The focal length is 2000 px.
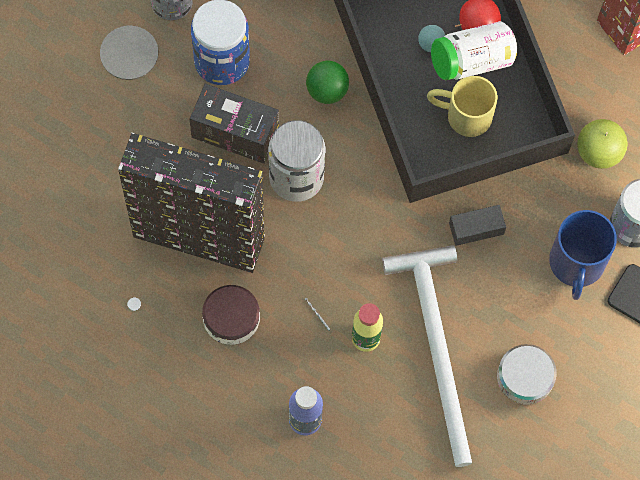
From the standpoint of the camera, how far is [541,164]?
307.2 centimetres

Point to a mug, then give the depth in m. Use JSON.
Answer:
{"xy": [582, 249], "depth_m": 3.024}

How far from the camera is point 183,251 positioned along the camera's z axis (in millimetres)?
3011

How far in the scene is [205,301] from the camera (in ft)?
9.71

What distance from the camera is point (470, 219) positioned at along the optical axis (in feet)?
9.86

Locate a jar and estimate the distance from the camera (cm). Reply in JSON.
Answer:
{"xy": [220, 42], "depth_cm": 297.7}

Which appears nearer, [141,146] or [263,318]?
[141,146]

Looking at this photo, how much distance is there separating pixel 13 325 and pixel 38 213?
18.0cm

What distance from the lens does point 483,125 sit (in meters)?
3.05

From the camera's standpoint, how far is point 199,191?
2.74 m

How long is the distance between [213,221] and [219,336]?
200 mm

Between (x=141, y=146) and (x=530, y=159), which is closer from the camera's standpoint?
(x=141, y=146)

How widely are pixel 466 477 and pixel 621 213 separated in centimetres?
45.1

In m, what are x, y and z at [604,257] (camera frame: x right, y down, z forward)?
(0.430, 0.026, 3.016)

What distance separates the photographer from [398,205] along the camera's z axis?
3046mm

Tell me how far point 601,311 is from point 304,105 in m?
0.56

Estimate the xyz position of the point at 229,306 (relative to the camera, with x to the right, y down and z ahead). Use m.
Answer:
(-0.134, 0.098, 2.953)

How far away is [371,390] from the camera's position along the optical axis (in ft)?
9.68
